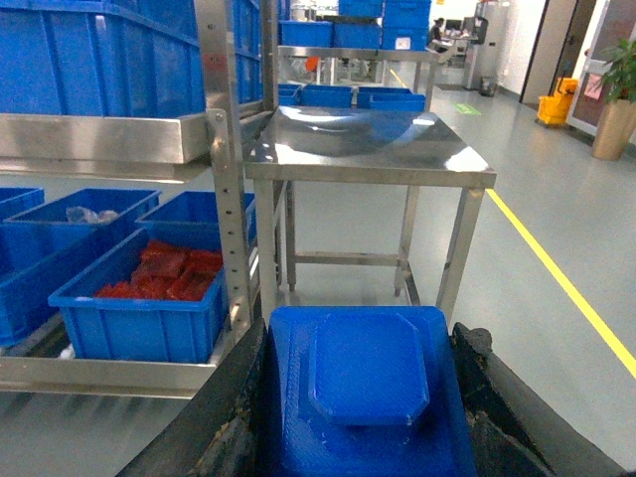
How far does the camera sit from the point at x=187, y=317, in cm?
About 88.8 cm.
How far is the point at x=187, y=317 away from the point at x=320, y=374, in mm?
Straight line: 877 mm.
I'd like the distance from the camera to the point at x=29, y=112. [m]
0.629 m or so.
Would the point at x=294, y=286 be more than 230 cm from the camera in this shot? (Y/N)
N
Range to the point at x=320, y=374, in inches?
Depth: 3.0 in.
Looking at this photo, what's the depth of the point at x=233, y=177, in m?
It's roughly 0.807 m from the lens.
